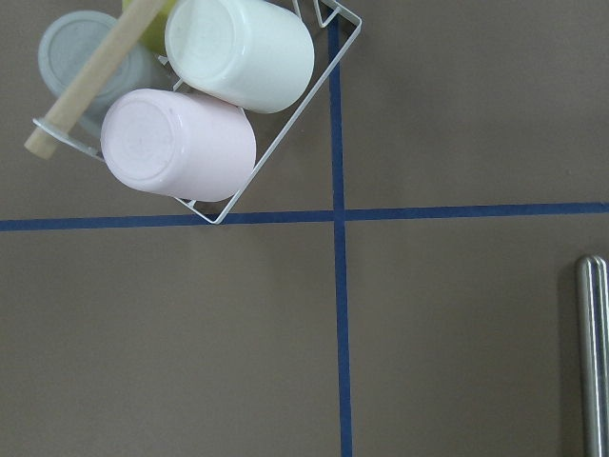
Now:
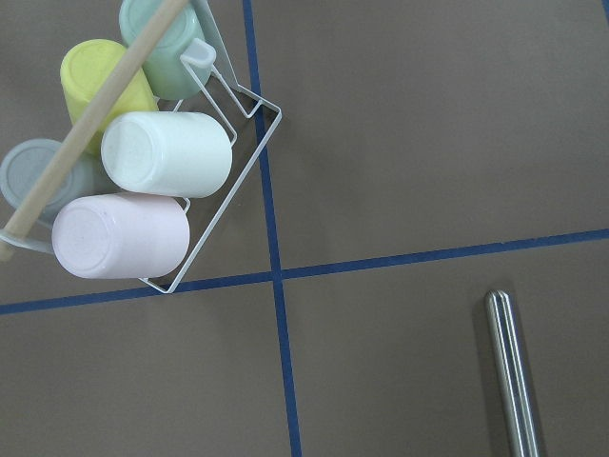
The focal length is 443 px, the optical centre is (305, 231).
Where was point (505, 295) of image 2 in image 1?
[603, 262]
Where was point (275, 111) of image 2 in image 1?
[353, 23]
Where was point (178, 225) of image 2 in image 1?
[246, 141]
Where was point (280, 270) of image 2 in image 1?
[343, 210]
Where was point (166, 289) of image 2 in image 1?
[212, 219]
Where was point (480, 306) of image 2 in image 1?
[569, 271]
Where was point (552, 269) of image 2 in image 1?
out of view
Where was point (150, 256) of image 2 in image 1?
[215, 173]
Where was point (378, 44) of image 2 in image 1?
out of view
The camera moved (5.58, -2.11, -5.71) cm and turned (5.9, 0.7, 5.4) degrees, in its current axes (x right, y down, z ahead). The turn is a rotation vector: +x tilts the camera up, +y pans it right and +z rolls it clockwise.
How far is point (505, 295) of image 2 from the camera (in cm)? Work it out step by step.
Match in image 1: (603, 262)
Lens distortion: small
Without the rotation = (603, 262) rotated by (-5.9, -0.7, -5.4) degrees = (602, 280)
Disparity in x = 602 - 505 = 97 px
Pixels from centre = 602 - 305 = 297 px
Depth = (focal length × move right - pixels from centre × move ahead) / disparity = (443 × 5.58 - 297 × (-5.71)) / 97 = (2471.94 - (-1695.87)) / 97 = 4167.81 / 97 = 43.0 cm
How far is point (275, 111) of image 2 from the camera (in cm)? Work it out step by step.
Match in image 1: (353, 23)
Lens distortion: small
Without the rotation = (353, 23) rotated by (-5.9, -0.7, -5.4) degrees = (329, 73)
Disparity in x = 329 - 275 = 54 px
Pixels from centre = 329 - 305 = 24 px
Depth = (focal length × move right - pixels from centre × move ahead) / disparity = (443 × 5.58 - 24 × (-5.71)) / 54 = (2471.94 - (-137.04)) / 54 = 2608.98 / 54 = 48.3 cm
